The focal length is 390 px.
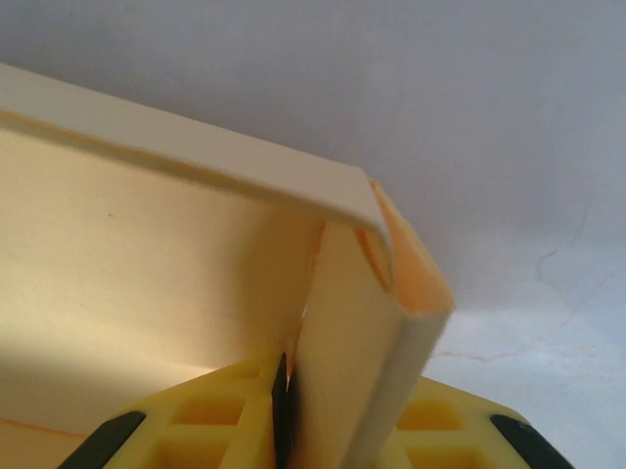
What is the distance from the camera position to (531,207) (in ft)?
0.321

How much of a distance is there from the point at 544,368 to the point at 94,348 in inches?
5.21

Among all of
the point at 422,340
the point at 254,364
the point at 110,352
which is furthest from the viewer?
the point at 110,352

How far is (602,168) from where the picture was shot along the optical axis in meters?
0.095

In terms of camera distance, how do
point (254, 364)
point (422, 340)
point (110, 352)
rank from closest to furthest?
point (422, 340) → point (254, 364) → point (110, 352)

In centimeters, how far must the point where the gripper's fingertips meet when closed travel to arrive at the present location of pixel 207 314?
3.2

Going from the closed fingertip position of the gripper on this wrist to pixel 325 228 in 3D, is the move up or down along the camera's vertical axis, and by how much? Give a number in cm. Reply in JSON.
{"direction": "up", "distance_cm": 3.5}

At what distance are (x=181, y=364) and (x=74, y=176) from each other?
5.7 centimetres

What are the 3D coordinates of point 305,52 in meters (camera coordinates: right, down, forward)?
(-0.001, -0.040, 0.084)

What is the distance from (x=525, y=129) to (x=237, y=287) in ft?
0.262

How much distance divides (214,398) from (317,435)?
2.0 centimetres

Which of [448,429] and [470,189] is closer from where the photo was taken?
[448,429]

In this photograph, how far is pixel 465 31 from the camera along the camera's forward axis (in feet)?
0.273

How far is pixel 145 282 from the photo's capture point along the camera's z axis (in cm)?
9.7

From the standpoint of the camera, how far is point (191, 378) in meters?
0.110

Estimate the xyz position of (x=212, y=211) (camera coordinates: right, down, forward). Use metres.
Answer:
(-0.023, -0.005, 0.088)

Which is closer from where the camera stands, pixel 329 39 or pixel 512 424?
pixel 512 424

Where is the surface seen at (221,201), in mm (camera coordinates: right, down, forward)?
(-20, -7, 87)

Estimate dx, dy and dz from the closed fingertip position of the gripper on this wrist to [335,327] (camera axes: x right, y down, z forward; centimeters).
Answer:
(0.3, -1.7, -2.6)

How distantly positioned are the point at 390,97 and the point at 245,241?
0.155 ft

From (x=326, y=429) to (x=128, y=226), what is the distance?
6.4 cm

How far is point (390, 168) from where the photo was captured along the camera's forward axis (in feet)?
0.305

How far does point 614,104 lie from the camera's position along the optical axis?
0.294 feet

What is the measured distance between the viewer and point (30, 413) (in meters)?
0.116

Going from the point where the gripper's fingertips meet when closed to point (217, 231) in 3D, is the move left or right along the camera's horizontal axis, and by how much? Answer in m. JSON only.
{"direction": "left", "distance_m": 0.023}

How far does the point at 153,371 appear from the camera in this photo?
0.110 m

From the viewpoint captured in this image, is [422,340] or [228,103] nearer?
[422,340]
